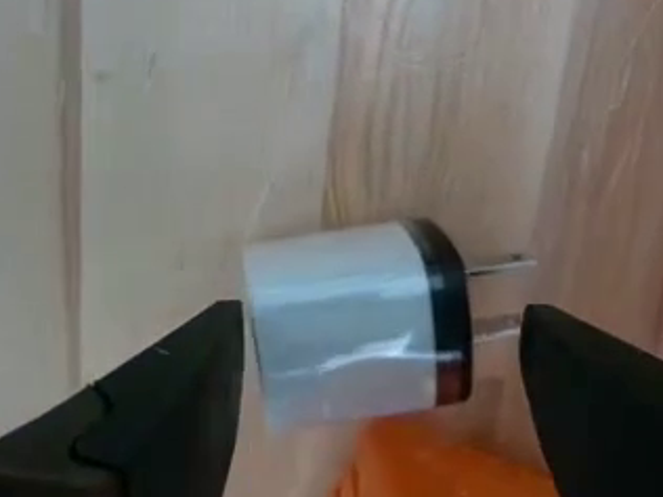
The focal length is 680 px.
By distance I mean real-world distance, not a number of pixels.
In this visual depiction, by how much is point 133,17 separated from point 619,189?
3.89 inches

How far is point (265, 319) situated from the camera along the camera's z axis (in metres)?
0.106

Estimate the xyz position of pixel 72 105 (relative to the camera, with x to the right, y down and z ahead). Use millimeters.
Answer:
(-45, -25, 115)

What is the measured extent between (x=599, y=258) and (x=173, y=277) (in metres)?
0.086

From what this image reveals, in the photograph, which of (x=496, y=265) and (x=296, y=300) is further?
(x=496, y=265)

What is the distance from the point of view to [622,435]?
78mm

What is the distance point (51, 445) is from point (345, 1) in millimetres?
87

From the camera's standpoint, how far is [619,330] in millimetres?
149

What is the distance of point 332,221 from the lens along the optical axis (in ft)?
0.426

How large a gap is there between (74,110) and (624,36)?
102mm

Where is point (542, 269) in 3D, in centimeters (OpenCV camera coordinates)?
(4.3, 0.4, 14.1)

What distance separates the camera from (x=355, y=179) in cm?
12.8

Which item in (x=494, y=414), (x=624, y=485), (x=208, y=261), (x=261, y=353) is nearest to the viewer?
(x=624, y=485)

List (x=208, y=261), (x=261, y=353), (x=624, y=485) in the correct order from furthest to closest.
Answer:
(x=208, y=261) > (x=261, y=353) > (x=624, y=485)

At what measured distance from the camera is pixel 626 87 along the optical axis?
0.131 m

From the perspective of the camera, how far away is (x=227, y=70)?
11.8cm

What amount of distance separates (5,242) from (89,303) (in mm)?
18

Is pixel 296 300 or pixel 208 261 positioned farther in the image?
pixel 208 261

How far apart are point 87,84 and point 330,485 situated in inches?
3.74

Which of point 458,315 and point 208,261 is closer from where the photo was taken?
point 458,315

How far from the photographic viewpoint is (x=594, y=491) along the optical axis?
0.085m

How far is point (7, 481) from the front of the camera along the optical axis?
4.3 centimetres

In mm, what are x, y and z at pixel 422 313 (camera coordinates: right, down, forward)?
(14, 10, 106)
